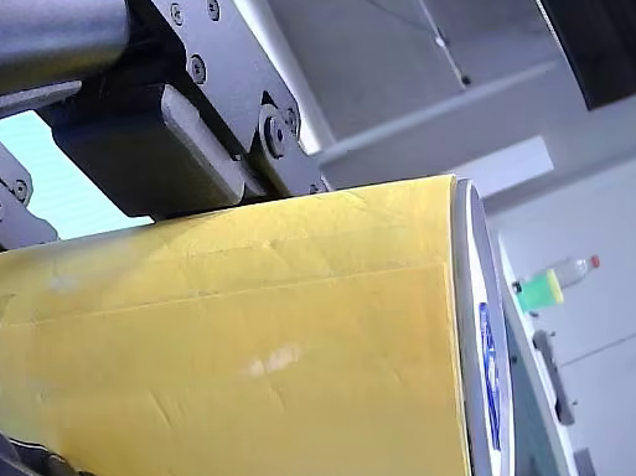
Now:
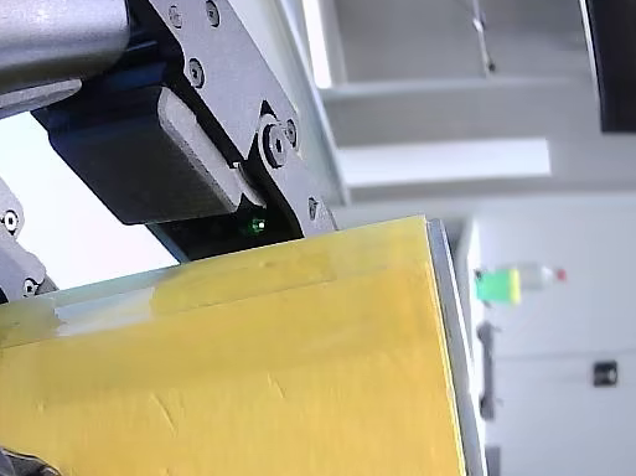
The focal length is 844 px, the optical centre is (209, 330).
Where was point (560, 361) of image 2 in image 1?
[617, 344]
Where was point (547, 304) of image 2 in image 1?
[589, 294]
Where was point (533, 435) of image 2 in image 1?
[612, 424]
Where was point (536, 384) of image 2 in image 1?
[601, 375]
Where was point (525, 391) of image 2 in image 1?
[592, 385]
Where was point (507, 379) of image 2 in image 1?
[573, 380]
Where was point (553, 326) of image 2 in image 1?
[601, 314]
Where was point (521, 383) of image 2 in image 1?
[586, 379]
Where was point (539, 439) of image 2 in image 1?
[619, 426]
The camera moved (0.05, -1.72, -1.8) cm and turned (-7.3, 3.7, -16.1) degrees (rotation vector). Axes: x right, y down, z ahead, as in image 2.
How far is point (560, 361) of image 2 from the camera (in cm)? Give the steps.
In image 1: (617, 344)
Lens distortion: too large to triangulate
Estimated depth ≈ 229.6 cm
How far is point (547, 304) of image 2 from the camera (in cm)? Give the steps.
In image 1: (589, 294)
Lens distortion: too large to triangulate
Estimated depth ≈ 228.9 cm
